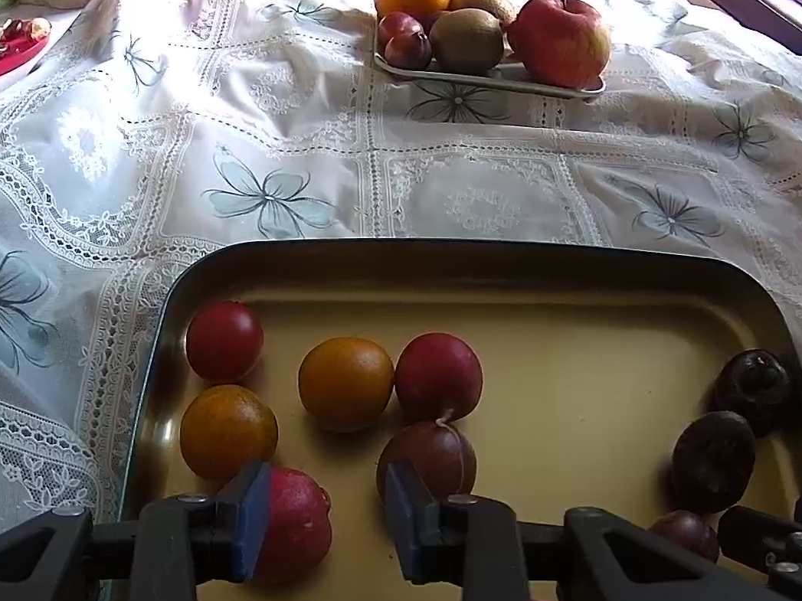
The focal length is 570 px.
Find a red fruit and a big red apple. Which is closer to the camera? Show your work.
Red fruit: pixel (226, 332), depth ≈ 24.0 cm
Big red apple: pixel (558, 35), depth ≈ 35.5 cm
Comparison: 24.0 < 35.5
Answer: red fruit
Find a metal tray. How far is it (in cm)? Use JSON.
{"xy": [600, 349], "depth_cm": 26.1}
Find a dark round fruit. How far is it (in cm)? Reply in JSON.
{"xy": [715, 449], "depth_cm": 20.4}
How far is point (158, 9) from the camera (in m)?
0.438
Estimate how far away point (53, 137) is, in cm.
27.1
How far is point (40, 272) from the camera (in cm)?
25.6
